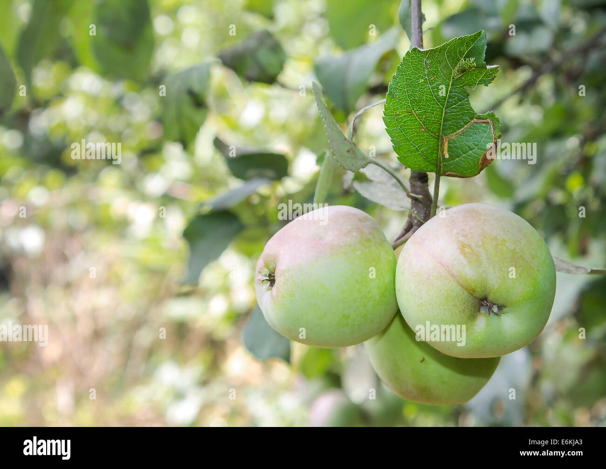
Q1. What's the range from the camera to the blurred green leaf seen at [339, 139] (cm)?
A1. 32.6 cm.

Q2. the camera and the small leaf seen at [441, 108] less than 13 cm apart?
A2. No.

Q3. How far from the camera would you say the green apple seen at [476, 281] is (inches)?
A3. 12.5 in.

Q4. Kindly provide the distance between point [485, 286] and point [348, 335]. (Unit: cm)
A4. 6.7 cm.

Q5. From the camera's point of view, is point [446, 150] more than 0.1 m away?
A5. Yes.

